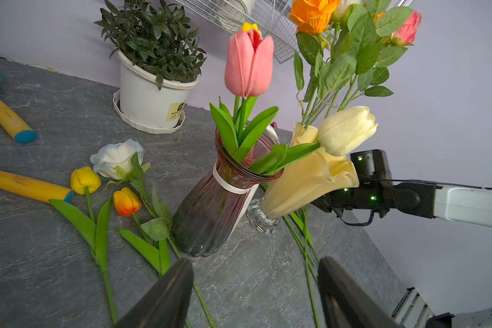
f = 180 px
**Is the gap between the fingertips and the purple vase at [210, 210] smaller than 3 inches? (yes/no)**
no

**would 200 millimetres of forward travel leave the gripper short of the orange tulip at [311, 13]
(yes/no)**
yes

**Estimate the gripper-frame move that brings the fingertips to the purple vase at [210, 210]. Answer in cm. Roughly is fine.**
left: 6 centimetres; down: 9 centimetres; forward: 15 centimetres

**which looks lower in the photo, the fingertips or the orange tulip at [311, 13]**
the fingertips

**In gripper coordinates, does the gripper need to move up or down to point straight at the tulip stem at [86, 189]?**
down

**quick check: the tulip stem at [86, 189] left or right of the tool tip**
left

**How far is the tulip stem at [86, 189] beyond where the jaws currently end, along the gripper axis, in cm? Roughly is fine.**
17 centimetres

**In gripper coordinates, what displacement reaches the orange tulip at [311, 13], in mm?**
right: 86 millimetres; up: 148 millimetres; forward: 269 millimetres

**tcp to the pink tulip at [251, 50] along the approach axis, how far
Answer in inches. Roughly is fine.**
3 inches

